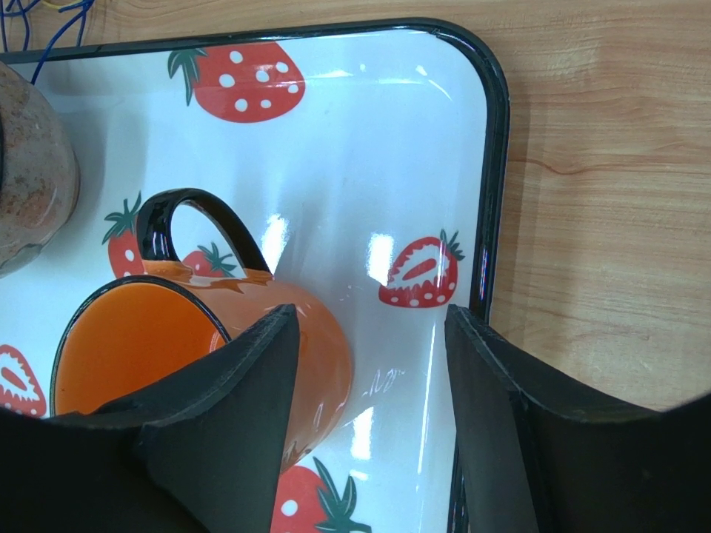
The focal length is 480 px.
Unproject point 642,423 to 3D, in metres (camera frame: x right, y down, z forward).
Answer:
(0.025, 0.014, 0.041)

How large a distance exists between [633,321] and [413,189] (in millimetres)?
104

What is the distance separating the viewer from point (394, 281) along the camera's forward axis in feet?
0.705

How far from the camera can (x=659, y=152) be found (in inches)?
7.05

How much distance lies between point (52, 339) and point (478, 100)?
0.931 feet

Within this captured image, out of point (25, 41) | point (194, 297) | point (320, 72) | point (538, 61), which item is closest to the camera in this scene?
point (194, 297)

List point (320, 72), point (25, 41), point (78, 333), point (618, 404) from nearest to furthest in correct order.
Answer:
point (618, 404), point (78, 333), point (320, 72), point (25, 41)

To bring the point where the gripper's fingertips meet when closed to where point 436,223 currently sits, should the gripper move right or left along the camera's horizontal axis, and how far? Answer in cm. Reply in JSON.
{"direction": "right", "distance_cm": 3.1}

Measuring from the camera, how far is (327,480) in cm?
22.7

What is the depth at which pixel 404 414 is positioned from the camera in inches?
8.41

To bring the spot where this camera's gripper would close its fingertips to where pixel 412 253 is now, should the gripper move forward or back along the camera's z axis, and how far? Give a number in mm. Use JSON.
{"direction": "forward", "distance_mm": 62}

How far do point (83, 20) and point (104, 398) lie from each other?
0.240 meters

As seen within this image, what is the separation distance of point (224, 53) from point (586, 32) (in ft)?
0.552

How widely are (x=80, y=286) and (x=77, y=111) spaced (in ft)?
0.348

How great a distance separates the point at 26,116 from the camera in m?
0.234

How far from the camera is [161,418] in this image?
0.218ft

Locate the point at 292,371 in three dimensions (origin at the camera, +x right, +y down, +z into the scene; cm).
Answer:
(-1.8, 3.1, 14.0)

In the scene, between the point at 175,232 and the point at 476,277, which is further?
the point at 175,232

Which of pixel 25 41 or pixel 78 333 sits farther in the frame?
pixel 25 41

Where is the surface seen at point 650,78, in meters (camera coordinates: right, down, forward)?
(0.115, -0.073, 0.180)

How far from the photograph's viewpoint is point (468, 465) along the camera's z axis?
11.1 centimetres

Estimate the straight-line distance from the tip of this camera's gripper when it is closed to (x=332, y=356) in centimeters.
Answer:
6.3

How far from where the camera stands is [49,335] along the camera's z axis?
0.300m

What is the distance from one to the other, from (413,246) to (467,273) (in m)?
0.029

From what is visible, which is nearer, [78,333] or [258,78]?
[78,333]

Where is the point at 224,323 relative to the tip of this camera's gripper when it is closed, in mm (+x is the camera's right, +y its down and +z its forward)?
(-45, 1, 2)

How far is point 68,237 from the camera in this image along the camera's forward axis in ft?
0.968
